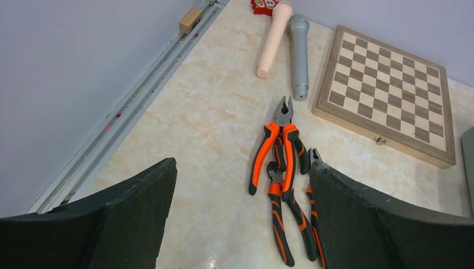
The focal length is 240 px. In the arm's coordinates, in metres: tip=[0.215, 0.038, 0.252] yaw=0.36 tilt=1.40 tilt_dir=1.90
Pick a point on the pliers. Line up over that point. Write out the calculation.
Pliers: pixel (280, 127)
Going straight down, the gripper lands at: (213, 229)
Gap right in the image ≈ 0.106 m
Gap up in the image ≈ 0.167 m
Image right, in the arm's axes = (cos(yaw), sin(yaw)) = (cos(0.36), sin(0.36)) = (0.936, 0.352)
Image up, in the arm's axes = (-sin(yaw), cos(yaw)) = (-0.352, 0.936)
Move = gap right · image right + gap up · image up = 0.106 · (0.936, 0.352) + 0.167 · (-0.352, 0.936) = (0.040, 0.194) m
Target = tip + move = (0.215, 0.038) + (0.040, 0.194) = (0.255, 0.232) m
Length of the move = √(0.040² + 0.194²) = 0.198 m
Lined up before the move (within 0.02 m)? 0.198 ≥ 0.02, so no
